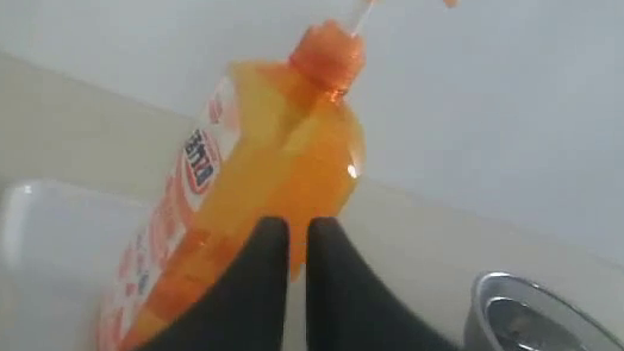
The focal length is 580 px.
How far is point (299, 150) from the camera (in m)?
0.30
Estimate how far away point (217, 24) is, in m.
0.65
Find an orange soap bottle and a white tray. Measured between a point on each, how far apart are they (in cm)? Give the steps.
Orange soap bottle: at (250, 185), depth: about 29.9 cm
White tray: at (31, 245), depth: about 41.8 cm
Difference in the image plane: about 17.5 cm
Depth difference = 41.8 - 29.9 = 11.9 cm
Total distance = sqrt(difference in the image plane^2 + depth difference^2) = sqrt(17.5^2 + 11.9^2) = 21.2 cm
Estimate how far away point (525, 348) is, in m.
0.55
